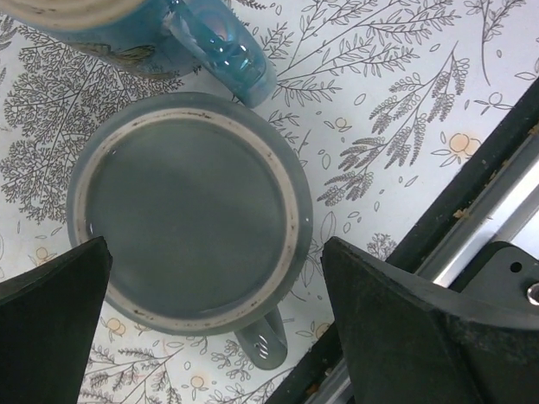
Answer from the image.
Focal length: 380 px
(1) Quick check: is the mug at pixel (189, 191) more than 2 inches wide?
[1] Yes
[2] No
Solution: 1
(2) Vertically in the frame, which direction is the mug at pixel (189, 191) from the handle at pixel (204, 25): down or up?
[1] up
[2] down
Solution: 2
